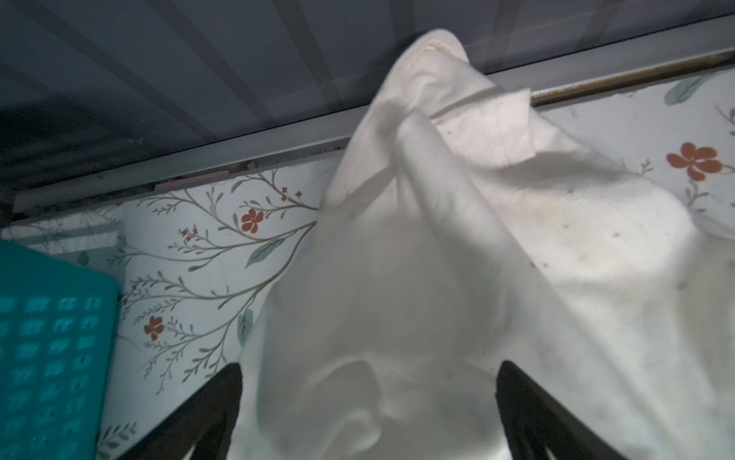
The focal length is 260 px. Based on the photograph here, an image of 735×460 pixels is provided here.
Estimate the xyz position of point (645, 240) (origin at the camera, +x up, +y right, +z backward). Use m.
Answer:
(-0.004, 0.123, -0.114)

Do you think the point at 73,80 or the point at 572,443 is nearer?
the point at 572,443

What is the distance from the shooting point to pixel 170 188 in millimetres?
192

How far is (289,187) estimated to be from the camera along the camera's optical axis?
6.66 inches

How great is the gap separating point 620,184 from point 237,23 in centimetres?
20.1

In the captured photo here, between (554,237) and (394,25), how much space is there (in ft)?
0.438

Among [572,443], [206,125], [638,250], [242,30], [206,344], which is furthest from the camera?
[206,125]

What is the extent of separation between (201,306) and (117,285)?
0.074 meters

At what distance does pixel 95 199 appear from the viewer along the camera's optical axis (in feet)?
0.741

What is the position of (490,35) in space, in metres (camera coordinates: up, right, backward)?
(0.108, 0.073, -0.153)

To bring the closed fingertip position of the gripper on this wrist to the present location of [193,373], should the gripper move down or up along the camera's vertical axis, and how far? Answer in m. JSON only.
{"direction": "down", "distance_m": 0.030}

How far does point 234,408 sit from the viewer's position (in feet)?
0.296

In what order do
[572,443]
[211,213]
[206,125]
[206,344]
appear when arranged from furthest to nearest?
[206,125] > [211,213] > [206,344] > [572,443]

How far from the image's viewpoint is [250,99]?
18.4 cm

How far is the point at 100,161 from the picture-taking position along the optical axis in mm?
234

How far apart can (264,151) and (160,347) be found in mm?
143

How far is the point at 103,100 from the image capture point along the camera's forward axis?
174 millimetres

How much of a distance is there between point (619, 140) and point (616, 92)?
26 mm

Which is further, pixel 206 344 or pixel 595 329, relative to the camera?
pixel 206 344

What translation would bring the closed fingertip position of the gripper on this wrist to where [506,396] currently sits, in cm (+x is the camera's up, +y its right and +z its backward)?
(-0.2, 4.8, 0.7)

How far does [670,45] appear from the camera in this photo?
0.147 metres

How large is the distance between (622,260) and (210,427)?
0.173 m

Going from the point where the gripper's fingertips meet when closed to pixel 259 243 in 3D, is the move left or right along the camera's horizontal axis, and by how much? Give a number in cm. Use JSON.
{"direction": "left", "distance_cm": 6.9}

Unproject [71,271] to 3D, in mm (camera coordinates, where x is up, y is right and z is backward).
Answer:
(-23, -174, -151)

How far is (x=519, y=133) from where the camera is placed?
0.133 metres

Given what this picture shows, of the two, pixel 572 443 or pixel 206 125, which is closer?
pixel 572 443

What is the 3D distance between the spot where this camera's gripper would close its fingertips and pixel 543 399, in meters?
0.055
